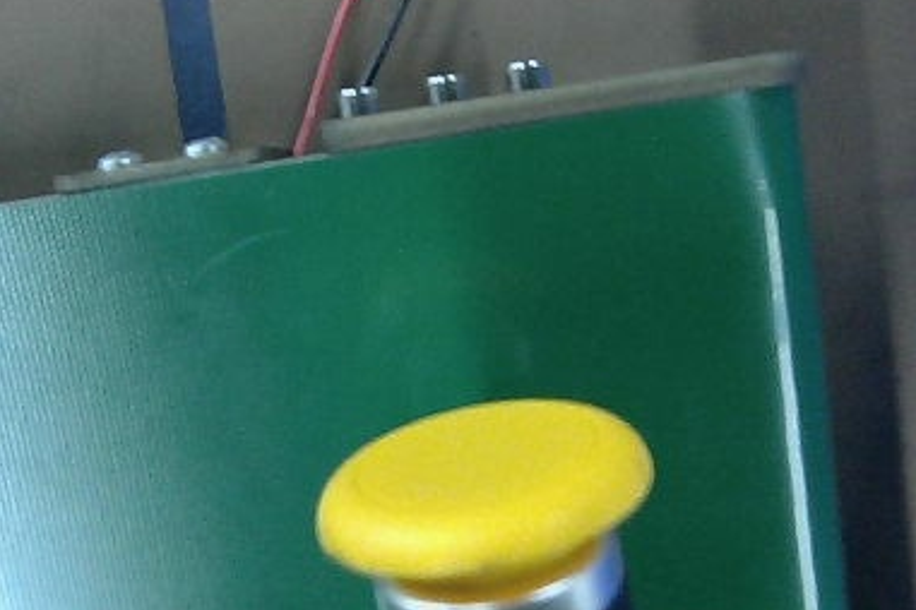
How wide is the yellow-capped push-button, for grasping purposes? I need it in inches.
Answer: That'd be about 1.8 in.
